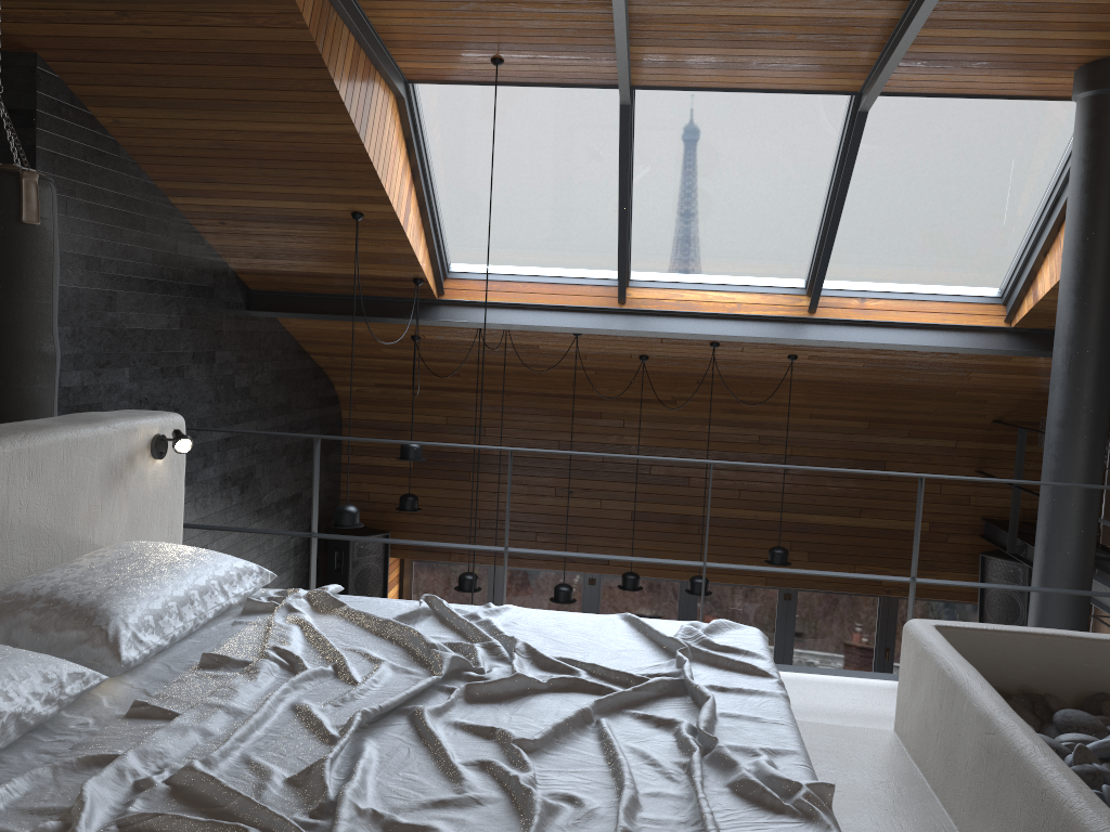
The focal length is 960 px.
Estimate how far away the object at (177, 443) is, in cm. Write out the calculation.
Endpoints: (150, 450), (191, 440)
True size ≈ 13.7 cm
Apparent size = √((191 − 150)² + (450 − 440)²) = 42 px
Distance from the camera = focal length × true size ÷ apparent size = 960 × 13.7 ÷ 42 = 313.1 cm
